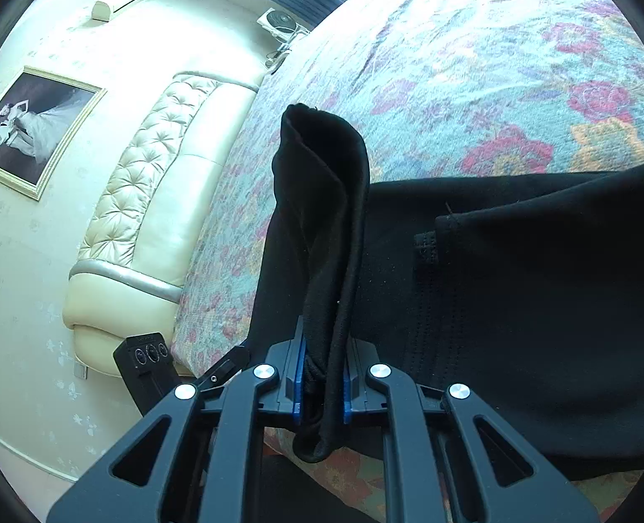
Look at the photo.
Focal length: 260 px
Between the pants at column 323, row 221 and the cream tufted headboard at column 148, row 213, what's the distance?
117.5 cm
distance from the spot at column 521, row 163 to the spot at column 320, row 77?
59.4 cm
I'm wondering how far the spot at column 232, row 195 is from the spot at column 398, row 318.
76.5 cm
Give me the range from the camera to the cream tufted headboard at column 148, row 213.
95.6 cm
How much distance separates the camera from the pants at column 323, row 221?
10.8 cm
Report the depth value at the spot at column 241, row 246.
56.5 cm
